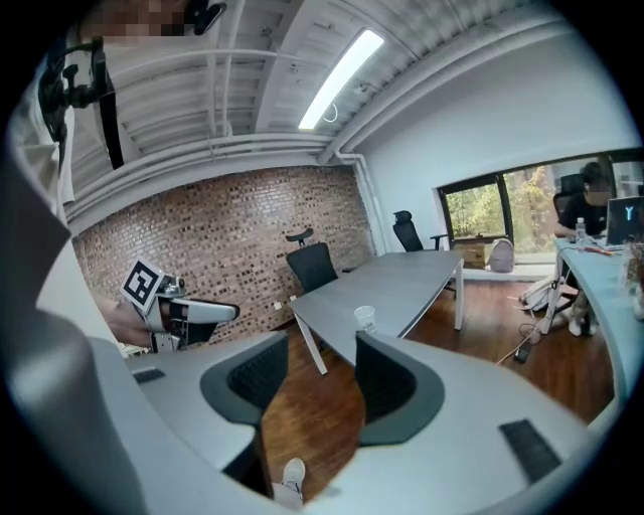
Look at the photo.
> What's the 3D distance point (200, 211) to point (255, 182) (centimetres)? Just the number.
84.3
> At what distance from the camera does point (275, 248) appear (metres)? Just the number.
2.071
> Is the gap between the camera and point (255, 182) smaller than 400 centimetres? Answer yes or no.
yes
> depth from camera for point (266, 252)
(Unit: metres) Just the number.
2.012
